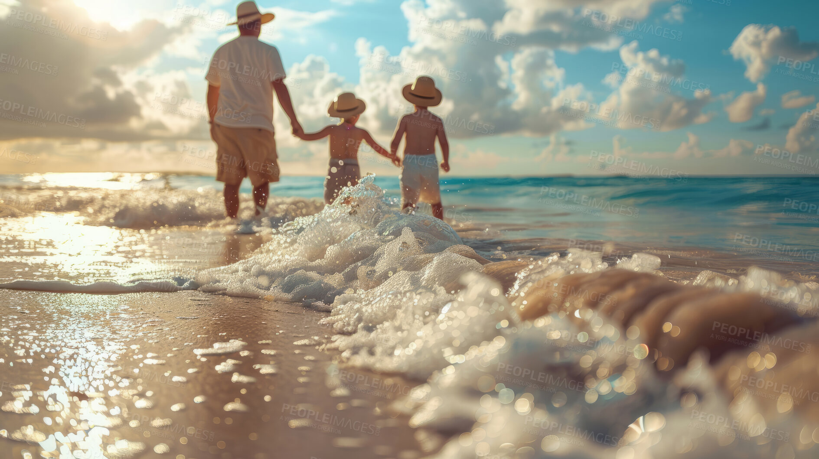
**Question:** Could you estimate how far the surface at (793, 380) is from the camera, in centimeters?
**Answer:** 132.9 centimeters

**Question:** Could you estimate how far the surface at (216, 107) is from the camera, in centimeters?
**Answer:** 441.3 centimeters

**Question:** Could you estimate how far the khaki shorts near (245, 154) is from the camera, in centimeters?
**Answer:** 434.7 centimeters

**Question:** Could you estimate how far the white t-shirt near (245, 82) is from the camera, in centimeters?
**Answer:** 422.4 centimeters

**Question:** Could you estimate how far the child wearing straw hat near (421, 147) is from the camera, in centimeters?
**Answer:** 476.5 centimeters

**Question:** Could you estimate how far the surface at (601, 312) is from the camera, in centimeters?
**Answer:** 159.4 centimeters

